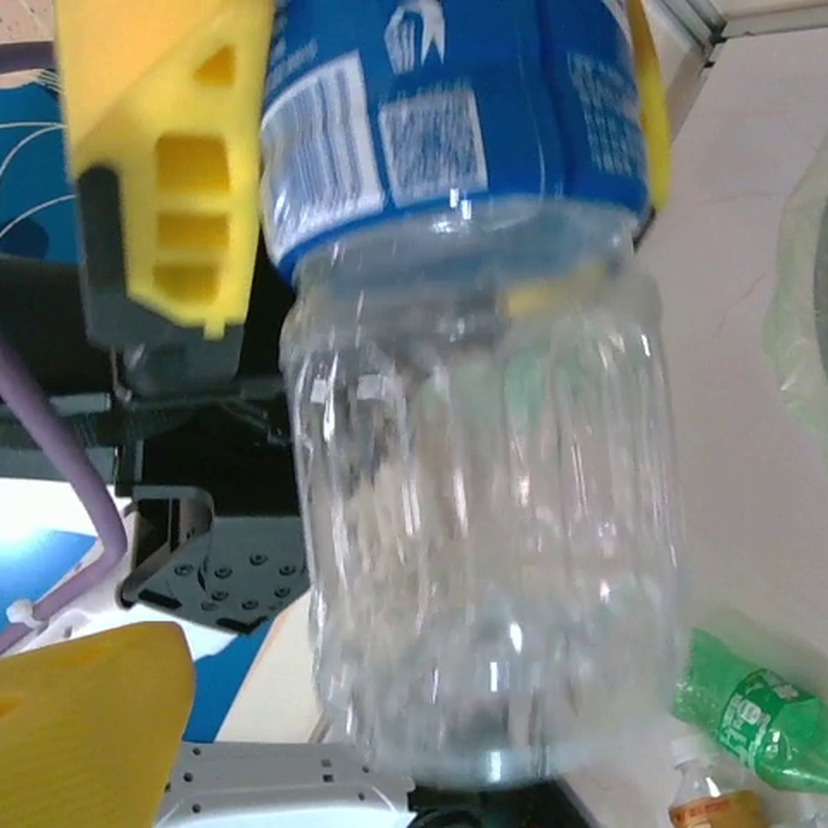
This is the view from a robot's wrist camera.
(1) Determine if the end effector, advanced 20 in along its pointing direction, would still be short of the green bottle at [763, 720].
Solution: No
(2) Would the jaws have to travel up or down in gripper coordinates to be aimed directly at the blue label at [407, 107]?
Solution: To aim directly at the blue label at [407, 107], the end effector must shift, in its own frame, up.
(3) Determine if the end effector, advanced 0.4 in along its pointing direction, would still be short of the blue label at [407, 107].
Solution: Yes
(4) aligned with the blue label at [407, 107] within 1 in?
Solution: No
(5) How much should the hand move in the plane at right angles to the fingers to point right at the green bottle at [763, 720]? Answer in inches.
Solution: Move 6.0 in to the right and 10.9 in down.
